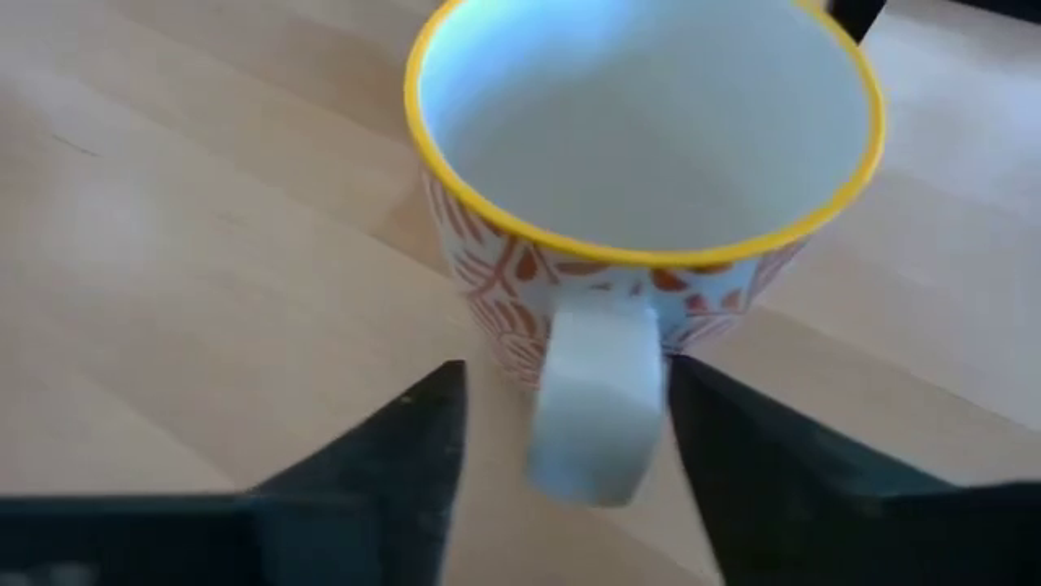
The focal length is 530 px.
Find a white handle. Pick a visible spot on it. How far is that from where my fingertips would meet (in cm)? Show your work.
Where the fingertips would meet: at (571, 384), depth ≈ 10.9 cm
White handle: at (597, 399), depth ≈ 8.3 cm
Ahead = object depth - fingertip depth = 8.3 - 10.9 = -2.6 cm
Right of the fingertips ≈ 0.2 cm
Down from the fingertips ≈ -0.2 cm
Total distance = √(ahead² + right² + down²) = √((-2.6)² + 0.2² + (-0.2)²) = 2.6 cm
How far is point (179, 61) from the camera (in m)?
0.261
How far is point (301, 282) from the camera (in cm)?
19.6
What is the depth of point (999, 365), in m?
0.179
